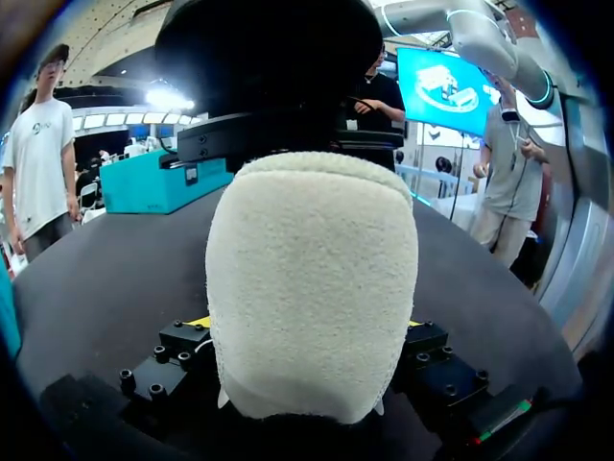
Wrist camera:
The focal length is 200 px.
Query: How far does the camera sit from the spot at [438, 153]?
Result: The distance between the lens and the spot at [438, 153] is 121.3 in.
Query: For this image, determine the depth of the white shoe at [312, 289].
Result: The camera is separated from the white shoe at [312, 289] by 1.7 in.
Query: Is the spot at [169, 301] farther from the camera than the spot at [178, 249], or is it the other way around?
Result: Of the spot at [169, 301] and the spot at [178, 249], the more distant from the viewpoint is the spot at [178, 249].
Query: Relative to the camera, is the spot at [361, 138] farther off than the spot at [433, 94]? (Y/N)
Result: N
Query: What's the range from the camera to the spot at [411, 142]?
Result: The distance from the camera to the spot at [411, 142] is 155.2 in.
